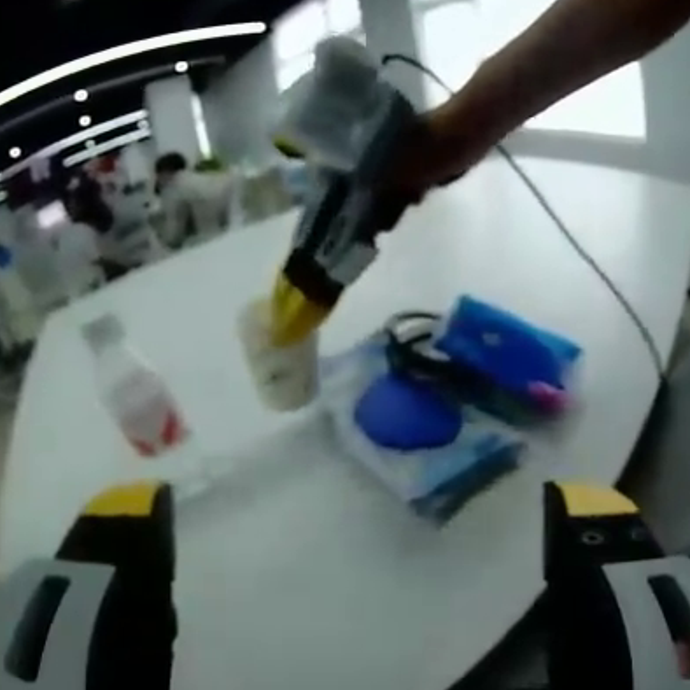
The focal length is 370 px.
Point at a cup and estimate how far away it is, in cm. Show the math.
Position in the image: (286, 372)
Opposite edges: (248, 361), (316, 343)
Size in pixels = √((316 - 248)² + (361 - 343)²) = 70 px
Physical size ≈ 5.6 cm
Distance from the camera = focal length × physical size / size in pixels = 370 × 5.6 / 70 = 29.6 cm
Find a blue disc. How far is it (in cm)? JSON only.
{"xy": [401, 415], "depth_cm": 32.5}
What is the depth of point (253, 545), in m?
0.24
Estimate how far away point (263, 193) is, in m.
3.02
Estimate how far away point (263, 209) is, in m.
3.07
